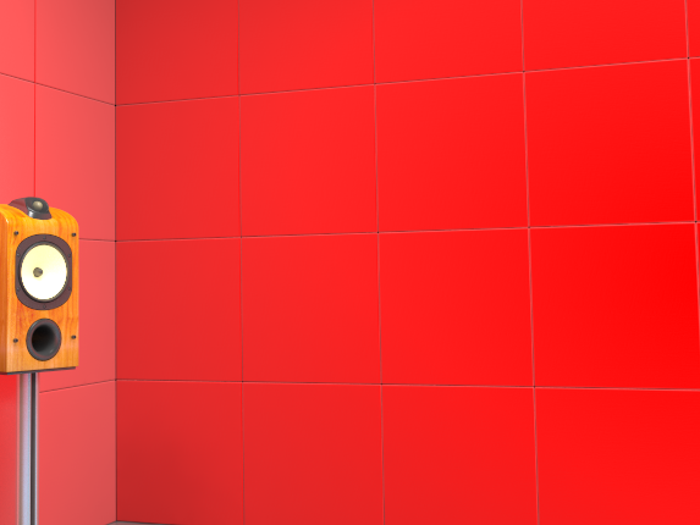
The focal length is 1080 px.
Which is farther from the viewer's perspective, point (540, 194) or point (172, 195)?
point (172, 195)

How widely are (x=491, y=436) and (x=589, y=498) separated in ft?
1.13

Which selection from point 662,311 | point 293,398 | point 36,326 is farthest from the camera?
point 293,398

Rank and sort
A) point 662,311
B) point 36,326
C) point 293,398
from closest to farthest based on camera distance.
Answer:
point 36,326 → point 662,311 → point 293,398

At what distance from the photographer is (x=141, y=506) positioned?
388 centimetres

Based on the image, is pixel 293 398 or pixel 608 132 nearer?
pixel 608 132

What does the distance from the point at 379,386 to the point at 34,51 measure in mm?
1571

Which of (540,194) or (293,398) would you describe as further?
(293,398)

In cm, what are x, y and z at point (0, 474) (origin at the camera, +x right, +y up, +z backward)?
(-84, -51, -263)

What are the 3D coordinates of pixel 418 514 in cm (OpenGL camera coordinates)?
(22, -81, -355)

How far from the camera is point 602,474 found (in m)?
3.37

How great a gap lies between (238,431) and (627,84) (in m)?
1.73

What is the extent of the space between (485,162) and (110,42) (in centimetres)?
146

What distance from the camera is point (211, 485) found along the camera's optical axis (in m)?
3.79

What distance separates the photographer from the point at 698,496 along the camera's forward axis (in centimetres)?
328

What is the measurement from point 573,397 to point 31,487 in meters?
1.66

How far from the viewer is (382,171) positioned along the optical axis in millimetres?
3603

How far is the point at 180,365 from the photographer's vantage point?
3.83 m

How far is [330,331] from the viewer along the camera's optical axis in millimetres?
3656

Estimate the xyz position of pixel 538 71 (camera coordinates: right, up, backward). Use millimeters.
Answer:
(599, 609, -3438)

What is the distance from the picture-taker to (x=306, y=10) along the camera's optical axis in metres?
3.70

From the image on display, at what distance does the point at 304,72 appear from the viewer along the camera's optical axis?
370 cm

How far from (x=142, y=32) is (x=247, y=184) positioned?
2.34 feet
